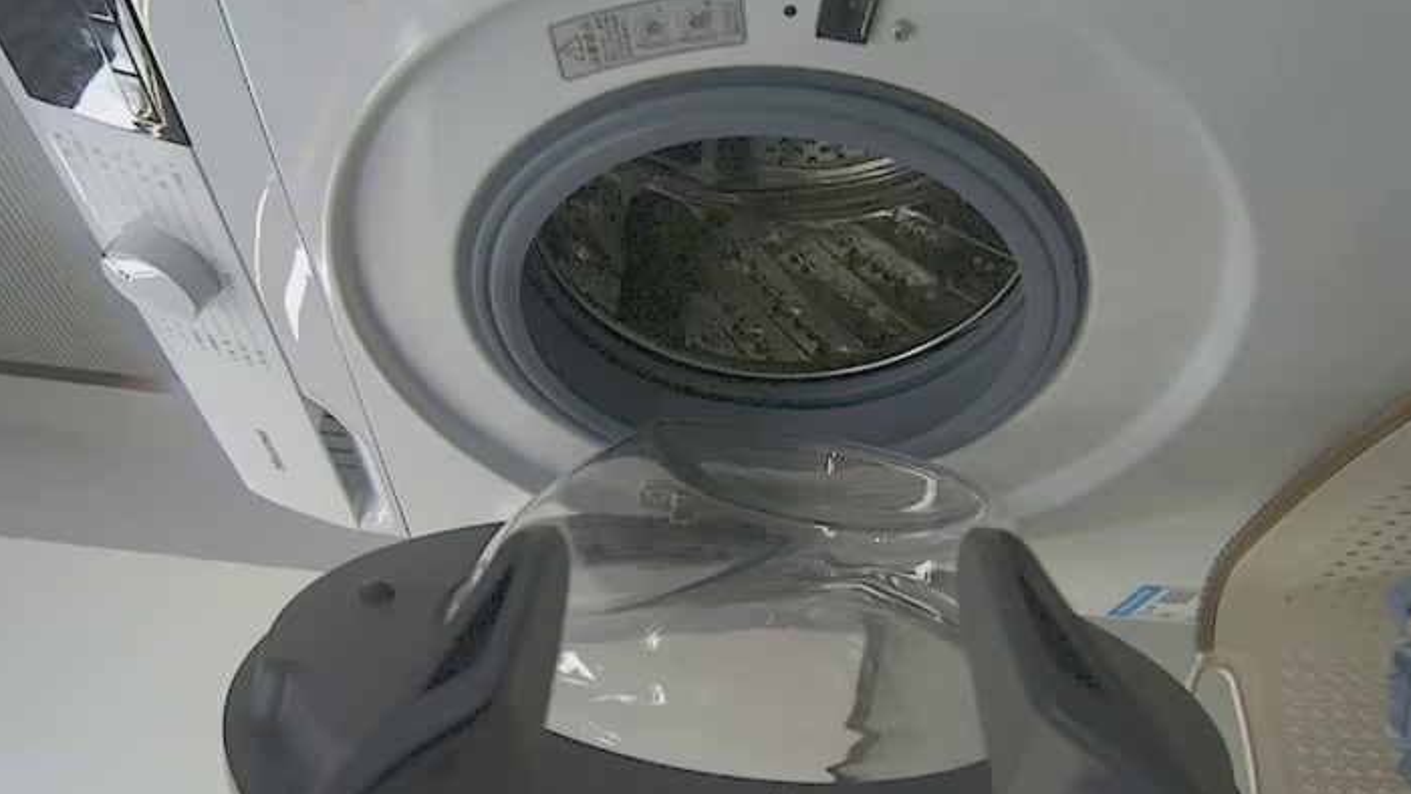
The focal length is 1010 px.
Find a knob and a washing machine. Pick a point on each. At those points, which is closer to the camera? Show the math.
Knob: pixel (156, 271), depth ≈ 48.8 cm
Washing machine: pixel (998, 73), depth ≈ 39.0 cm
Depths: 39.0 < 48.8
Closer: washing machine
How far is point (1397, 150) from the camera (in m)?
0.38
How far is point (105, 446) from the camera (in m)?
1.37
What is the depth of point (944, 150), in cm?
41.9
